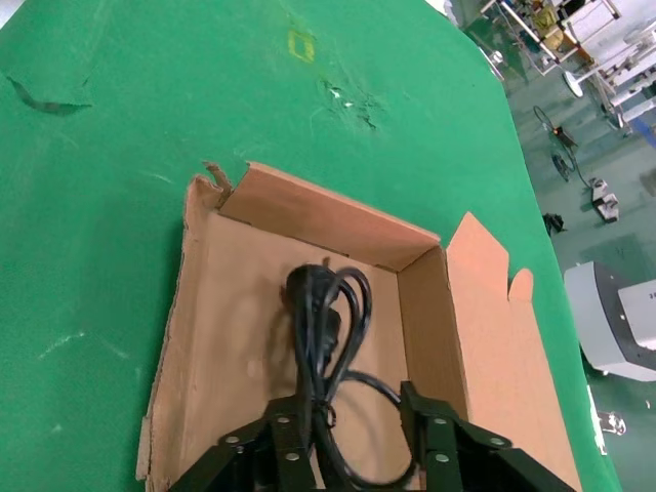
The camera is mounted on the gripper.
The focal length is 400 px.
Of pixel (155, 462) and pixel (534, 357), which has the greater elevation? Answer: Pixel (155, 462) is higher.
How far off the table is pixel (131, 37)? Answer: Its height is 0.0 cm.
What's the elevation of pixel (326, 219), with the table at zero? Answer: It's 3.4 cm up.
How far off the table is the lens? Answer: It's 24.0 cm up.
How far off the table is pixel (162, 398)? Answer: Its height is 4.0 cm.
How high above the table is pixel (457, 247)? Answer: Its height is 5.2 cm.
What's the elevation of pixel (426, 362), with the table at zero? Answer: Its height is 2.0 cm.
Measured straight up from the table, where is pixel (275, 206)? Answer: It's 3.0 cm up.
